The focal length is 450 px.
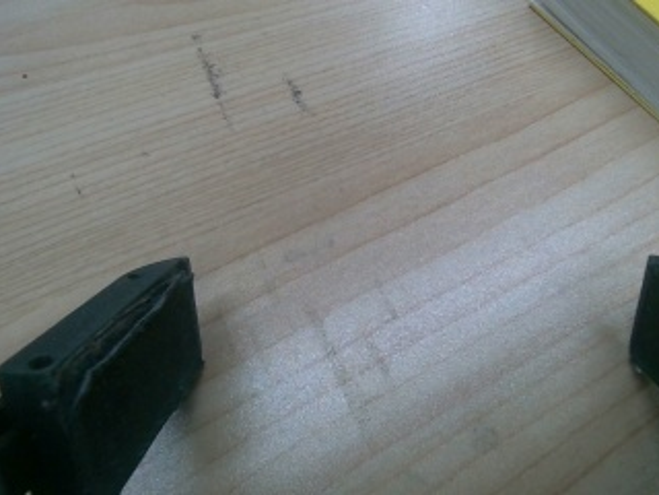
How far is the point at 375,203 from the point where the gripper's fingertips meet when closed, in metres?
0.020

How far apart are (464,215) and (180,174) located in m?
0.076

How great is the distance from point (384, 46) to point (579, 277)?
90 mm

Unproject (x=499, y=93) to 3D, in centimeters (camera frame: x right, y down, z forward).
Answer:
(5.0, -4.5, 12.7)

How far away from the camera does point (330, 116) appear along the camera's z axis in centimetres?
12.8

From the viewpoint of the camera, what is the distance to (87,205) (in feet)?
0.397

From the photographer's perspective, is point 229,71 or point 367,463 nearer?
point 367,463

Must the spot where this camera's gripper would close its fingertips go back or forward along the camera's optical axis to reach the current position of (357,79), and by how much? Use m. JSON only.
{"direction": "forward", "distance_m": 0.021}

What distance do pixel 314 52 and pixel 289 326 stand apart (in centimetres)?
8.7

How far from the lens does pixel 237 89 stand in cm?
13.5

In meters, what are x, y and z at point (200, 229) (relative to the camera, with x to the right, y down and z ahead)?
(-0.032, -0.004, 0.115)

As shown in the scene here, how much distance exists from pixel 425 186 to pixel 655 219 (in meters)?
0.059

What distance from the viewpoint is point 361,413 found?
9.2cm

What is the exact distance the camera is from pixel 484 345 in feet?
0.314

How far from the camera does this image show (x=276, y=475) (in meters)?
0.088

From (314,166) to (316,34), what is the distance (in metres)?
0.052

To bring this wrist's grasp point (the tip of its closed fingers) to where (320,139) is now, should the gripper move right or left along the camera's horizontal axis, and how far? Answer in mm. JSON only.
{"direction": "left", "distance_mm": 22}

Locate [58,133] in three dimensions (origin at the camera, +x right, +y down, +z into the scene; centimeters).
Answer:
(-7.6, -3.2, 13.3)

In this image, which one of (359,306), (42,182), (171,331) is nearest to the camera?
(171,331)

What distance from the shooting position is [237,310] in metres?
0.104

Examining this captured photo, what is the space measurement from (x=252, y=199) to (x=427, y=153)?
4.8 centimetres

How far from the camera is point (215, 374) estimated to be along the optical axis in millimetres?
98

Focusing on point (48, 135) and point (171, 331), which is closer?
point (171, 331)

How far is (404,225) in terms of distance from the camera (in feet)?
0.361

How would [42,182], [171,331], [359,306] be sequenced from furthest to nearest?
[42,182], [359,306], [171,331]

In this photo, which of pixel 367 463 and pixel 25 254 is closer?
pixel 367 463

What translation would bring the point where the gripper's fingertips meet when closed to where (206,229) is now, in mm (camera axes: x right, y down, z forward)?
(-50, -12, 2)
